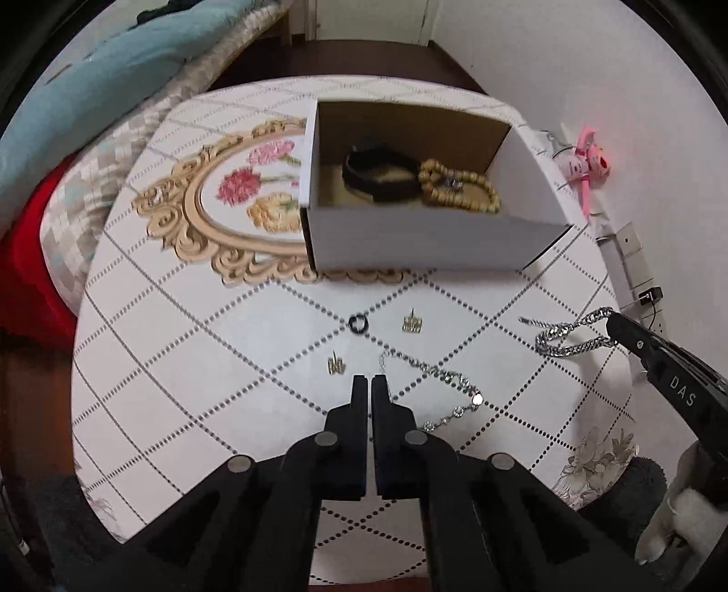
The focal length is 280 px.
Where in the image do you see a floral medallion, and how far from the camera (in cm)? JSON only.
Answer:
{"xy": [237, 196], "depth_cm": 21.3}

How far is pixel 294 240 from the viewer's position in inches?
7.99

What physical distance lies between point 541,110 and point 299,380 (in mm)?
1199

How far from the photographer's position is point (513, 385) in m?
0.181

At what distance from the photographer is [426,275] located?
20.3cm

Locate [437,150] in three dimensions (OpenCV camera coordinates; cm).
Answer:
(6.5, -14.6, 22.1)

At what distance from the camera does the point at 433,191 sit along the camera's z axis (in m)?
0.211

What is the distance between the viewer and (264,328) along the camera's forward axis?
0.179 meters

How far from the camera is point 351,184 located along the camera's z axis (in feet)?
0.691

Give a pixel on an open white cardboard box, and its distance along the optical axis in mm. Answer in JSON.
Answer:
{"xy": [432, 237], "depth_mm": 162}

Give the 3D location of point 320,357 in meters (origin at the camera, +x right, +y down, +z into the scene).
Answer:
(-0.030, 0.031, 0.176)

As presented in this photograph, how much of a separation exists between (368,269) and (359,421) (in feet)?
0.422

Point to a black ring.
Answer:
[358,322]

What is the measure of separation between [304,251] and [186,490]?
0.649ft

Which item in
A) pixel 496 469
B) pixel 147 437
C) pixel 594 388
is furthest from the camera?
pixel 594 388

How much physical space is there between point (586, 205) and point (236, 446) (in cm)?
92.0

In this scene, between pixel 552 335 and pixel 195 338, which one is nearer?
pixel 195 338

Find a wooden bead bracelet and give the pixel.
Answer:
(460, 189)

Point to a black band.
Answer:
(382, 176)

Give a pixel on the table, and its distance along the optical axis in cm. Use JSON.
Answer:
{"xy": [182, 364], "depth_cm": 16.3}

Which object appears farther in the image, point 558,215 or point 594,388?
point 594,388

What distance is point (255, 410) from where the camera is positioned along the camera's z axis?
16.0 cm

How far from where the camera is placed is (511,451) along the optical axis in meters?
0.164
